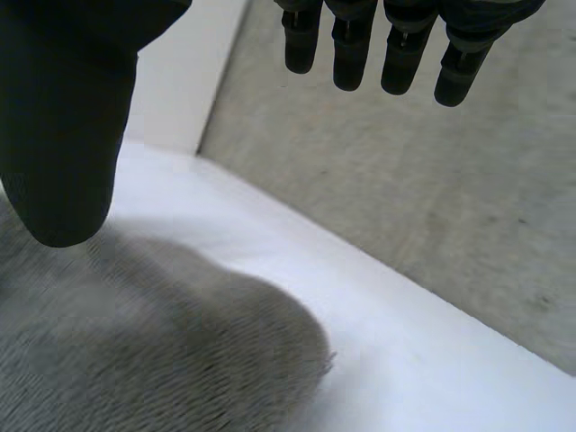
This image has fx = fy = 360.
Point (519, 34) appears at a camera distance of 53 centimeters.
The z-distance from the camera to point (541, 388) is 42 centimeters.
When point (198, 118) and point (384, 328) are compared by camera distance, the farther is point (198, 118).
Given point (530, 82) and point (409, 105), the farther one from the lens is point (409, 105).
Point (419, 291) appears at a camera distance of 58 centimeters.
